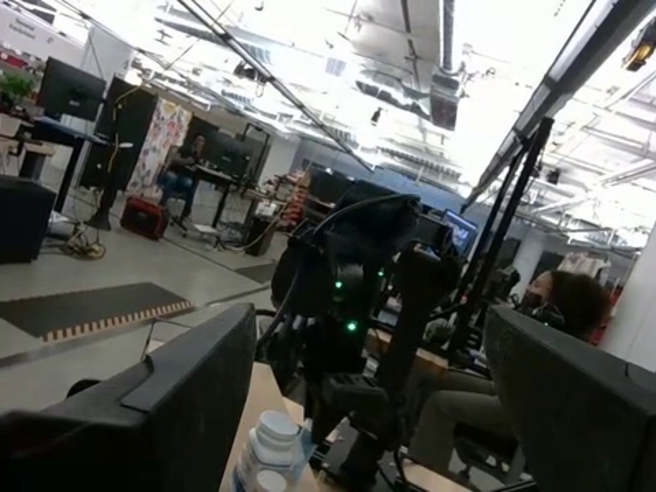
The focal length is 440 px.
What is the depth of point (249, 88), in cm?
574.5
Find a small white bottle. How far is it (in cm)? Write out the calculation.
Location: (271, 446)
Edges: (245, 446), (292, 464)
Span in the image = sqrt((292 - 245)^2 + (464 - 446)^2) = 50 px
Real span: about 4.8 cm
Depth = focal length * real span / span in the image = 440 * 4.8 / 50 = 42.2 cm
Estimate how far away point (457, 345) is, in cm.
173.8
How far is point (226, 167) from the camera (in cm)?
578.9
